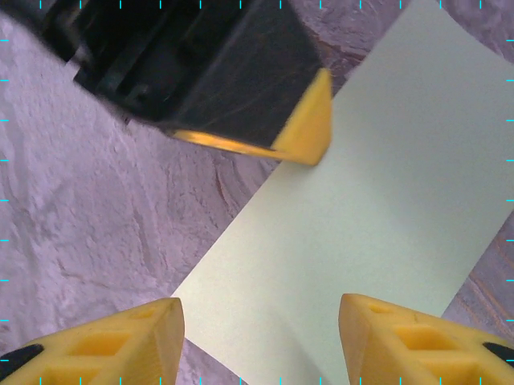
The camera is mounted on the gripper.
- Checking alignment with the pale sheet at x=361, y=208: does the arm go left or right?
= right
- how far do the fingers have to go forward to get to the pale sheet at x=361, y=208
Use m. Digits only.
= 0.074
